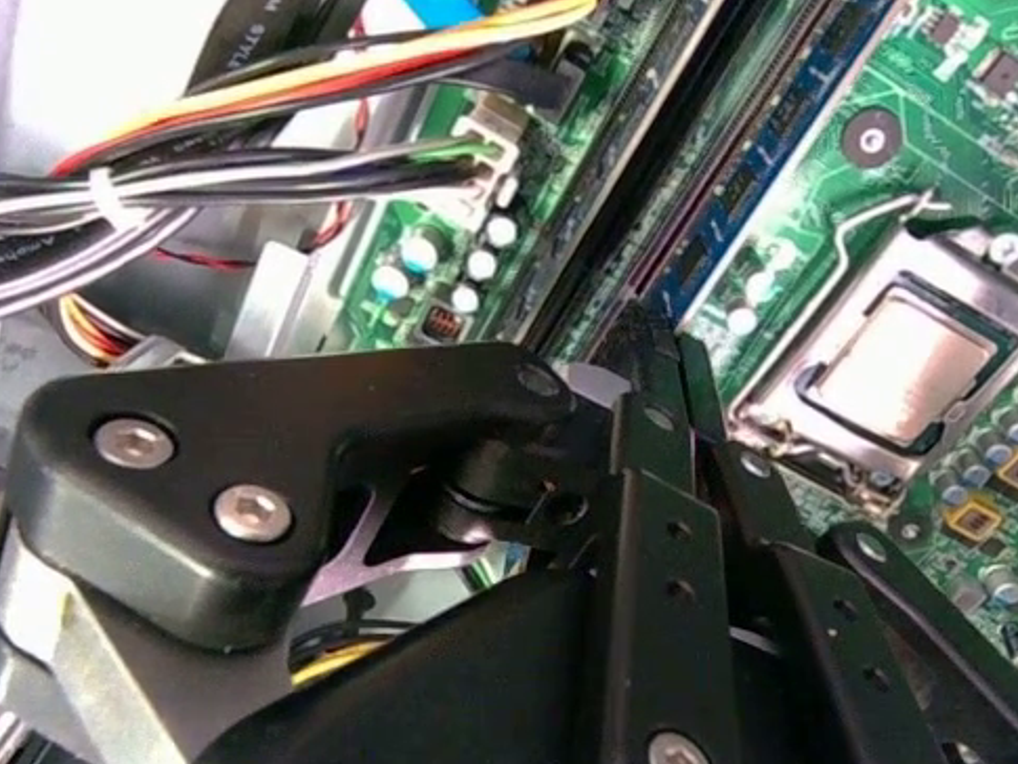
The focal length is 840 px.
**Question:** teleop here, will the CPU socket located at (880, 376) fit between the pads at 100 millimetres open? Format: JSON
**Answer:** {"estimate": true}

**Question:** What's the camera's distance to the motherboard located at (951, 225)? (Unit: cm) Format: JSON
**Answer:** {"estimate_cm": 17.4}

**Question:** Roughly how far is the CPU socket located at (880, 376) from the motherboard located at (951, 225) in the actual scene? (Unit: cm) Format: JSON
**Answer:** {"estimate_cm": 3.6}

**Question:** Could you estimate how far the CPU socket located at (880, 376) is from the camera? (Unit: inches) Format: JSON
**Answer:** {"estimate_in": 7.5}

